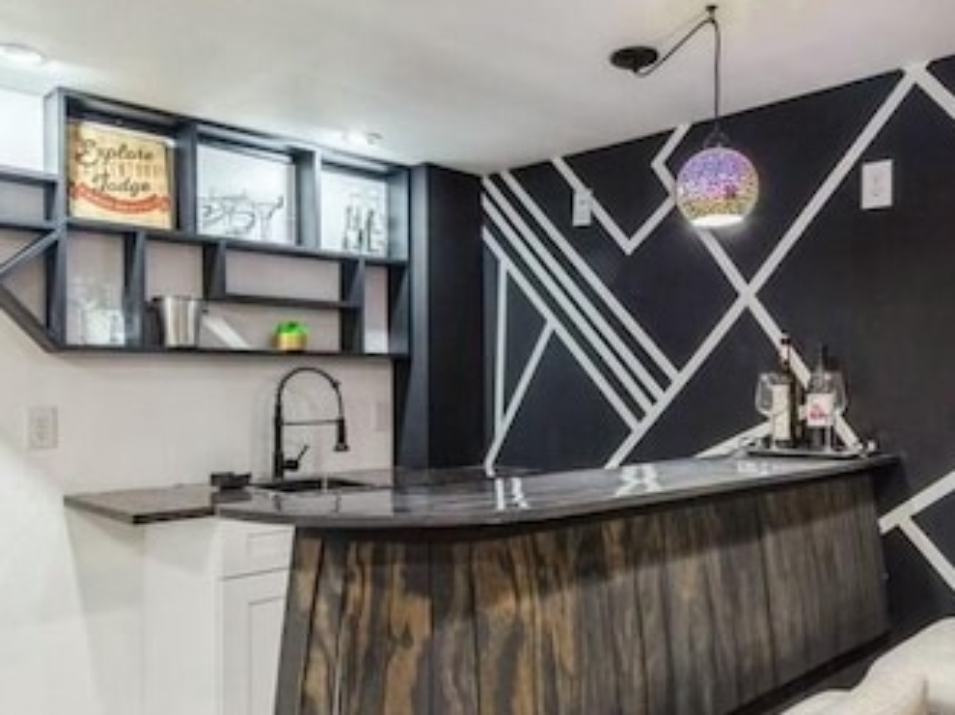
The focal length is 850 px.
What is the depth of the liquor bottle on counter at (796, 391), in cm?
272.3
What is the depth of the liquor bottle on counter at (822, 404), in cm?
265.2
